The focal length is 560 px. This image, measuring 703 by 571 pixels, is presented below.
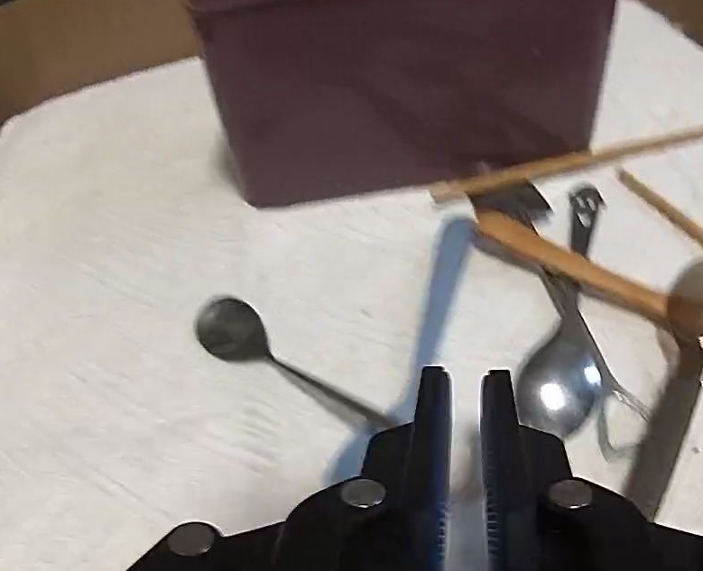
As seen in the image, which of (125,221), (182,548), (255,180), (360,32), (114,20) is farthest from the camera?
(114,20)

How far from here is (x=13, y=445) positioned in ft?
0.624

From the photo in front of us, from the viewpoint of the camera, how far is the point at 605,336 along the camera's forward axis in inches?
7.43

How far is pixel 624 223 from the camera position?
0.226 meters

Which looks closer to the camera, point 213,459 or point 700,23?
point 213,459

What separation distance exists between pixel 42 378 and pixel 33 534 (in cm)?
7.0

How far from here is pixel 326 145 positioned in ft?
0.788

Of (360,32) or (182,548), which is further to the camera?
(360,32)

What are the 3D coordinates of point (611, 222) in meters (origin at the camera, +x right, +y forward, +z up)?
(0.116, 0.228, 0.027)

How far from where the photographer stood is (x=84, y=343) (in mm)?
222

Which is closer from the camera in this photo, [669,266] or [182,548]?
[182,548]

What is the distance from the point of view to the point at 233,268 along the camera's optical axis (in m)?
0.240

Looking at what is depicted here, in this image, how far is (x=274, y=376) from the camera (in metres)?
0.200

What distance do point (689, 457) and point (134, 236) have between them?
25.8 centimetres

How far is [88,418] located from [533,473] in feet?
0.574

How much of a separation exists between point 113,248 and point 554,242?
210 mm

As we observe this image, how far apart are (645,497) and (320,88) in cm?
19.3

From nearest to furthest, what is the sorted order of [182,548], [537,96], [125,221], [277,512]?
1. [182,548]
2. [277,512]
3. [537,96]
4. [125,221]

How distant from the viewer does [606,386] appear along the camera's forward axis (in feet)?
0.574

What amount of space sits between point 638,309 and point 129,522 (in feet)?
0.659

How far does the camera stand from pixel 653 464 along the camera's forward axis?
0.148 m

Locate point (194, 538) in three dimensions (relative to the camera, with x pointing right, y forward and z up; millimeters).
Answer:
(-24, 73, -37)

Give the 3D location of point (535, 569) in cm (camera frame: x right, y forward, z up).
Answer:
(2.4, 6.8, -4.1)
